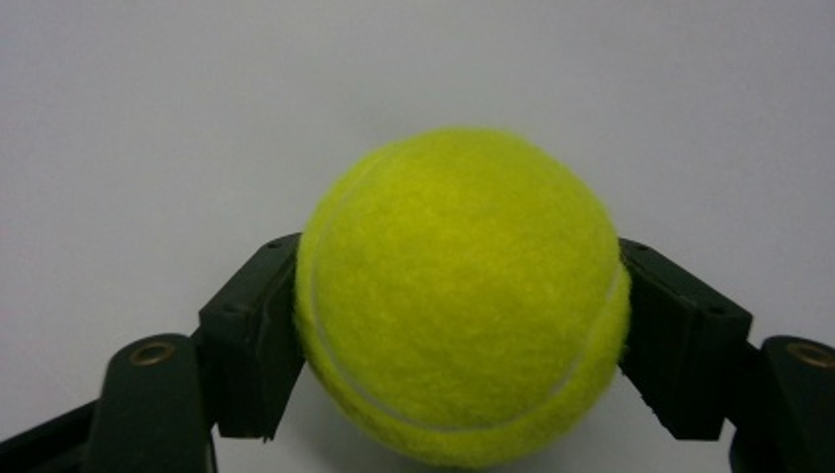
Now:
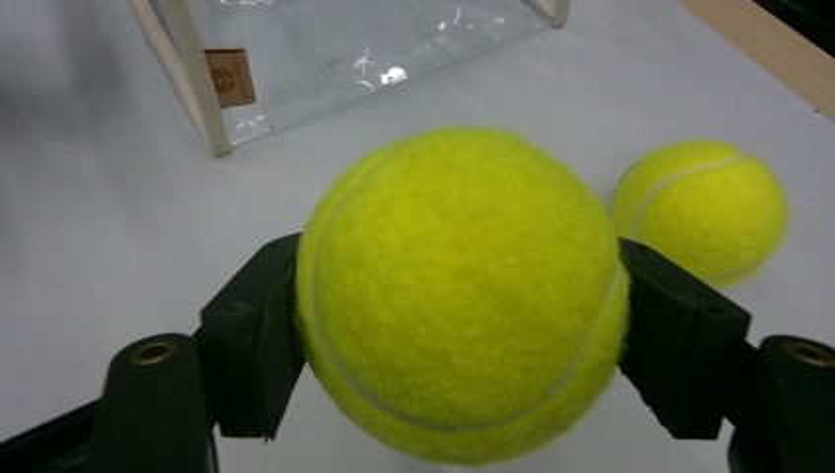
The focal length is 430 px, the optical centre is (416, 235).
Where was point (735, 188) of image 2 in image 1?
out of view
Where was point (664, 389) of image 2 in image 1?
on the gripper
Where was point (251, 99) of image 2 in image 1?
out of view
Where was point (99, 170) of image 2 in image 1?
out of view
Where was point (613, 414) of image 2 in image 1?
[296, 35]
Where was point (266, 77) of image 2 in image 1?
out of view
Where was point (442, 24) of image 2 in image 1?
out of view
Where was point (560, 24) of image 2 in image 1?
out of view
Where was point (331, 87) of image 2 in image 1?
out of view
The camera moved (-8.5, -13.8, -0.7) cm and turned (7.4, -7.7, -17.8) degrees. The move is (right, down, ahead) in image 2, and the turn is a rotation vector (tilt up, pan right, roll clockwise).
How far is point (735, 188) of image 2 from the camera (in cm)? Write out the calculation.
Match in image 1: out of view, so can't triangulate
Estimated depth ≈ 16.2 cm
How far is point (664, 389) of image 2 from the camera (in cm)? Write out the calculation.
Match in image 1: it moves with the camera, so can't triangulate
Estimated depth ≈ 7.5 cm
